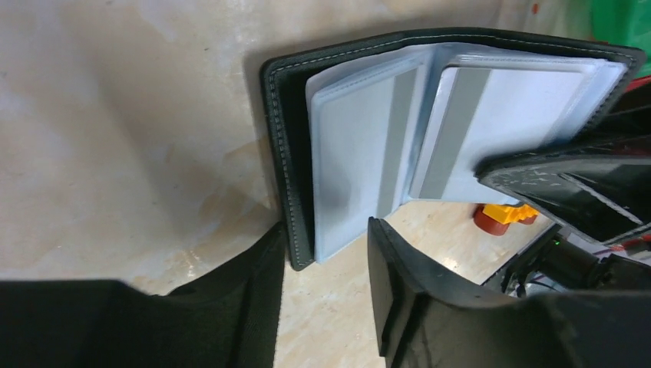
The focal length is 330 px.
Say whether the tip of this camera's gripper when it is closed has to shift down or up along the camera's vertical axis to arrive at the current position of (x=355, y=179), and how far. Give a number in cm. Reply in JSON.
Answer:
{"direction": "up", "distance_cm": 2.1}

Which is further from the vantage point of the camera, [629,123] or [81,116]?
[629,123]

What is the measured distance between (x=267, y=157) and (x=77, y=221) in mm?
64

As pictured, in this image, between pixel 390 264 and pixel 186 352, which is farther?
pixel 390 264

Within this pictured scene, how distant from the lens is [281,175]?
130mm

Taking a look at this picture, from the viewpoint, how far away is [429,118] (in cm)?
14.7

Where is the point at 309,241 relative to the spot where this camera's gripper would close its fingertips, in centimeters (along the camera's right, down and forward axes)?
(-1.0, 0.8, 0.9)

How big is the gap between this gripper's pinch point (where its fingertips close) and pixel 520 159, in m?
0.098

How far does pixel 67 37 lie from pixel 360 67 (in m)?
0.085

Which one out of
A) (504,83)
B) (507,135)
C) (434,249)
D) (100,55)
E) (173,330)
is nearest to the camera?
(173,330)

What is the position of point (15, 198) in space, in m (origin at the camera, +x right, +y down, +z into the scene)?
(-0.084, 0.004, 0.087)

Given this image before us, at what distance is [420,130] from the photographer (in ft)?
0.508

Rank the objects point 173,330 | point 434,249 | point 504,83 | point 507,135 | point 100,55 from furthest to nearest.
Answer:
point 434,249 → point 507,135 → point 504,83 → point 100,55 → point 173,330

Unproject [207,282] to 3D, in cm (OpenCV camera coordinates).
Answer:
(-2.9, 2.3, 7.9)

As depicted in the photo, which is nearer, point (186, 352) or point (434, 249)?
point (186, 352)

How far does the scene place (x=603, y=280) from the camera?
16.90 inches

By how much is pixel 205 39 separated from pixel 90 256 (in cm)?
7.8

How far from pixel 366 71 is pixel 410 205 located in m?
0.116

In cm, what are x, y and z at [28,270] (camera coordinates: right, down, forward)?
(-9.0, 2.6, 9.7)

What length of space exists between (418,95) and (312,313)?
0.143 metres

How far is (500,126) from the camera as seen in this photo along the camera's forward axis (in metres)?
0.149

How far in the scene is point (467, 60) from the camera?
0.415 feet

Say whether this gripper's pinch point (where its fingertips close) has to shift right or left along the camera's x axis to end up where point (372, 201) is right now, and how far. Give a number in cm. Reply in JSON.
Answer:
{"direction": "right", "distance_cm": 2.1}

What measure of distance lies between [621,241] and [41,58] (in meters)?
0.244

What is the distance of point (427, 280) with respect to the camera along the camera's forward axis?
82mm

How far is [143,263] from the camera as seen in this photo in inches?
4.67

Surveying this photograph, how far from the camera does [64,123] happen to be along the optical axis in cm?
8.5
